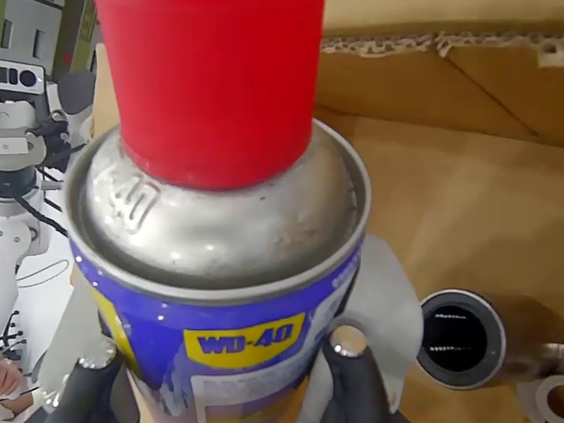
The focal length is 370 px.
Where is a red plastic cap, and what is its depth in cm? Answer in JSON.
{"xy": [212, 23], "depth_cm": 4.5}
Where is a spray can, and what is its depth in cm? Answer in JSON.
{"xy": [219, 214], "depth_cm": 6.3}
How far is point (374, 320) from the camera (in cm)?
9.2
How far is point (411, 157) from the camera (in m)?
0.264
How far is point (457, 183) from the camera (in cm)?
24.1
